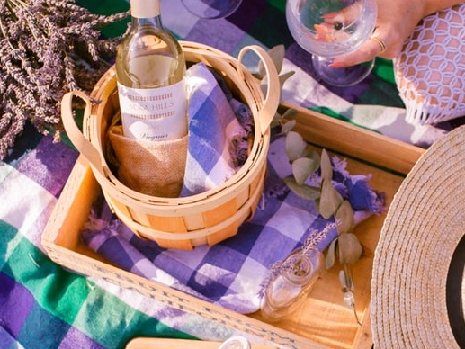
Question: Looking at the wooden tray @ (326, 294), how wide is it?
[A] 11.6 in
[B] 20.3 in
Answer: A

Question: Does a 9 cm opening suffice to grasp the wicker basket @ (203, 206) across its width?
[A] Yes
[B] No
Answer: B

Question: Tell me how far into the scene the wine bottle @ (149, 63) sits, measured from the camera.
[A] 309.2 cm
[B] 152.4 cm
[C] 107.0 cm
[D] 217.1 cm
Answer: C

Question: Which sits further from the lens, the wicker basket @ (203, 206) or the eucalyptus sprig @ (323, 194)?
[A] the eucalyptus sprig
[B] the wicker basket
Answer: A

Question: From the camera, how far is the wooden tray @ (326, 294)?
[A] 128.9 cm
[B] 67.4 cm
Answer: A

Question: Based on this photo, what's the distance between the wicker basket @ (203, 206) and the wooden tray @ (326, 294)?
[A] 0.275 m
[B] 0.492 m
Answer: A

